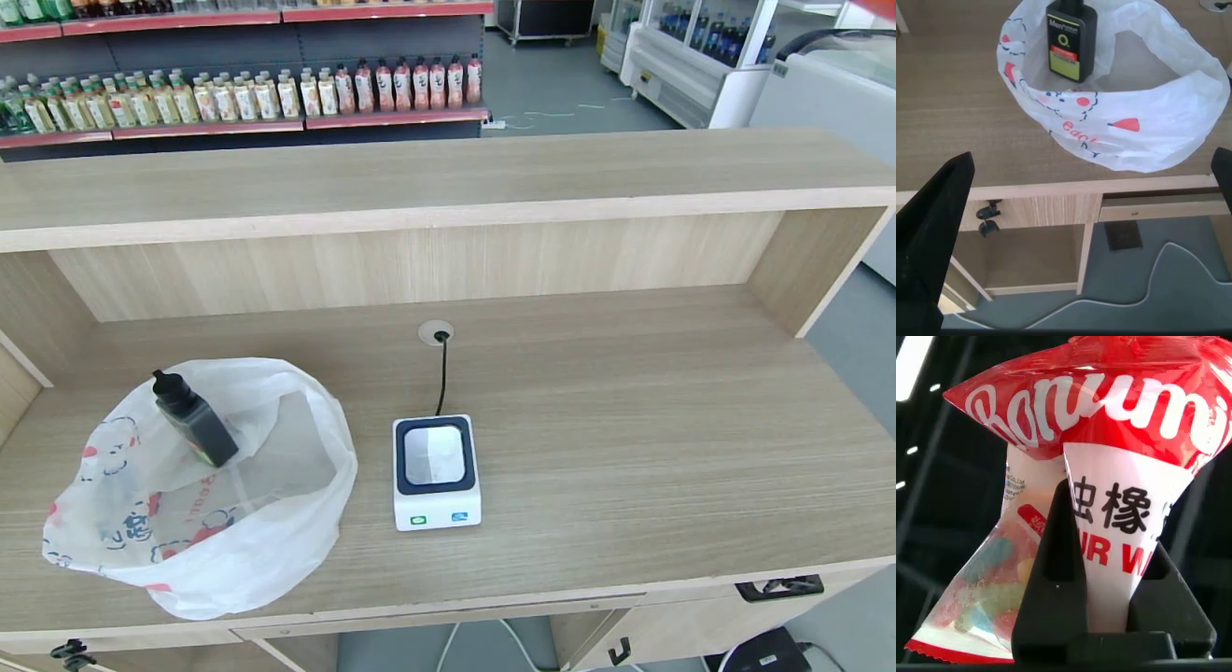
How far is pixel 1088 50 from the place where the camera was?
0.425m

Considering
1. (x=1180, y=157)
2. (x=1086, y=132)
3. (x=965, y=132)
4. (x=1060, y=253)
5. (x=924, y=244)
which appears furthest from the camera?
(x=1060, y=253)

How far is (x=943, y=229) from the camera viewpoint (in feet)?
0.324

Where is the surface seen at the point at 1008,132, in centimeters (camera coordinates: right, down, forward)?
(-7.1, -4.5, 40.7)

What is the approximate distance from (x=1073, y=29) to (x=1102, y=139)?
0.543 feet

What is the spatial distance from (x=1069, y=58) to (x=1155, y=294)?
0.828m

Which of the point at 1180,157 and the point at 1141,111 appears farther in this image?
the point at 1180,157

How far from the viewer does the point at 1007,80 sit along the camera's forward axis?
33.6 centimetres

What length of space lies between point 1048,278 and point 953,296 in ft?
0.842

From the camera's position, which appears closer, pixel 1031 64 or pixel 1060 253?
pixel 1031 64

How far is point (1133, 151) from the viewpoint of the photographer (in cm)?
32.6

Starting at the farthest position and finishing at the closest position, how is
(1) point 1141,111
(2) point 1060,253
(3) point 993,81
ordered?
(2) point 1060,253, (3) point 993,81, (1) point 1141,111

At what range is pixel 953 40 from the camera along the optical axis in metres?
0.529

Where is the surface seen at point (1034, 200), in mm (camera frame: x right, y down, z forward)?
(-38, 45, 416)

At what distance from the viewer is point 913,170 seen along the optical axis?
0.371 m

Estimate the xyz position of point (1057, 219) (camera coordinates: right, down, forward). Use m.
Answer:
(-0.008, 0.081, 0.473)

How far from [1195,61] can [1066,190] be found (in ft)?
0.843

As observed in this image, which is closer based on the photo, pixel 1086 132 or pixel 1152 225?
pixel 1086 132

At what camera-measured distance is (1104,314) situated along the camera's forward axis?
939 mm

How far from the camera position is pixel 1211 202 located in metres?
0.470

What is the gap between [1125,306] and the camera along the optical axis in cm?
95.4

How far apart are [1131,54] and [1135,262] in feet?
2.465

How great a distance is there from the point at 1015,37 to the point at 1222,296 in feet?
3.270
